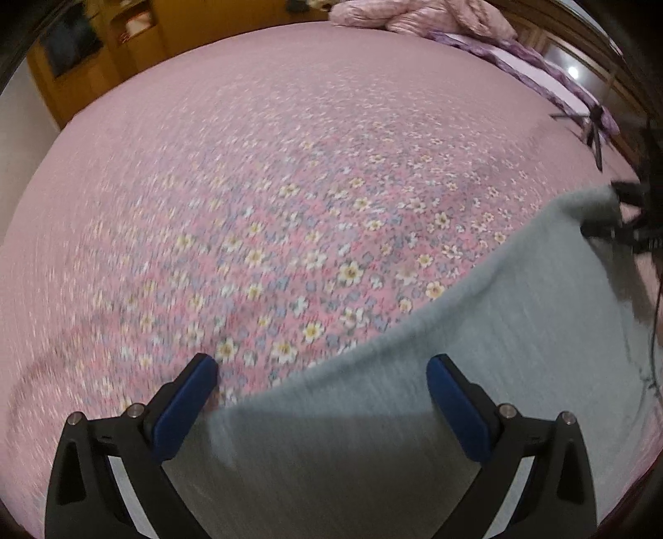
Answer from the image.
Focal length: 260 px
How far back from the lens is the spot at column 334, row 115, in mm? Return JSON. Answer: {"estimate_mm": 206}
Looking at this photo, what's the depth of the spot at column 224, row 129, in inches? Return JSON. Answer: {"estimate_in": 7.9}
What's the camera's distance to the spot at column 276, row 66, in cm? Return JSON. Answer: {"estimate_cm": 30.7}
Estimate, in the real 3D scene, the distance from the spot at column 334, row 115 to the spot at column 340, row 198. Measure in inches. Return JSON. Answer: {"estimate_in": 4.7}
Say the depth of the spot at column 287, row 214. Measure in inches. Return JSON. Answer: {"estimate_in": 5.8}
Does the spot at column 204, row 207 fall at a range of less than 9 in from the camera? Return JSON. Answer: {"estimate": true}
